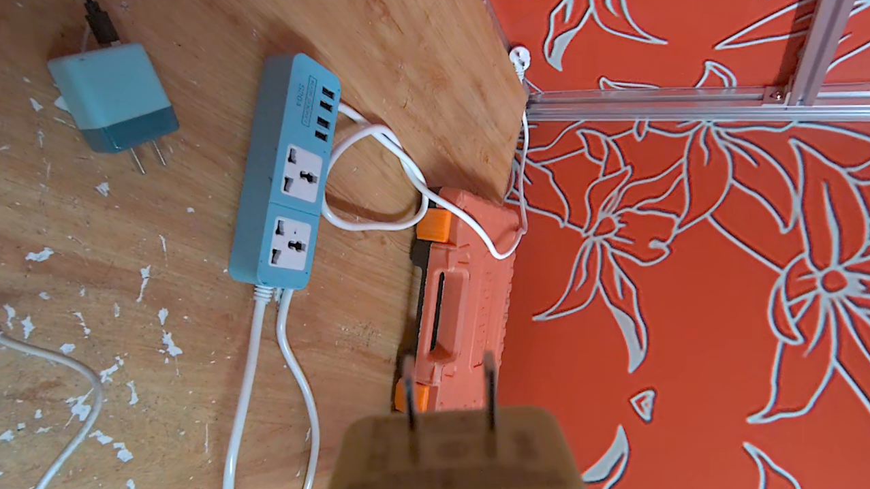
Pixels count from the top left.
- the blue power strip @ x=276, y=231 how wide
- 5.6 centimetres
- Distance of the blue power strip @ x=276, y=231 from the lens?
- 33.2 centimetres
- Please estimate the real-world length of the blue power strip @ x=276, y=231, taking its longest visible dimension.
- 15.8 centimetres
